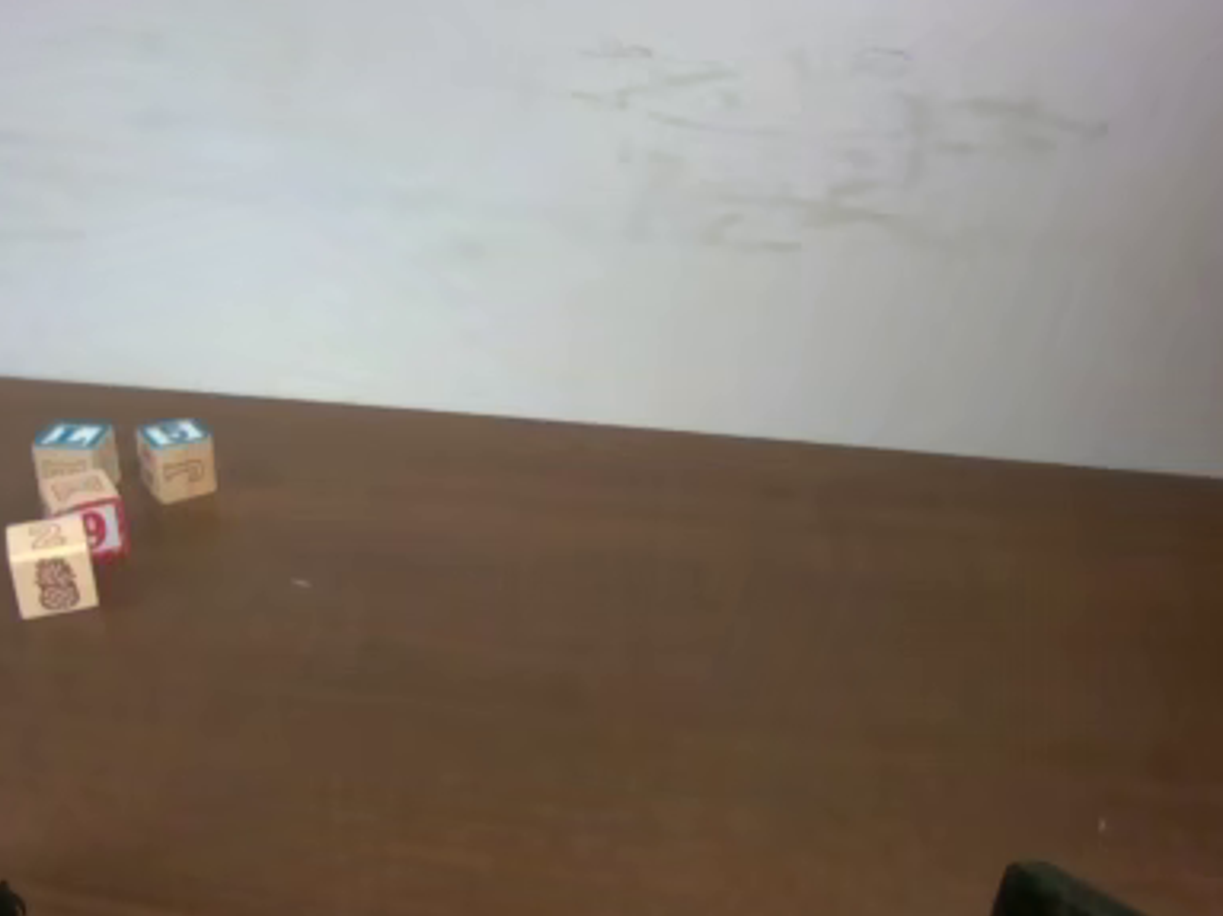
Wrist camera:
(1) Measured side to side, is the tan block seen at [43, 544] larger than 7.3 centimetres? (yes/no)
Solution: No.
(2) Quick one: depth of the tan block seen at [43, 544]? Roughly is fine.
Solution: 42 centimetres.
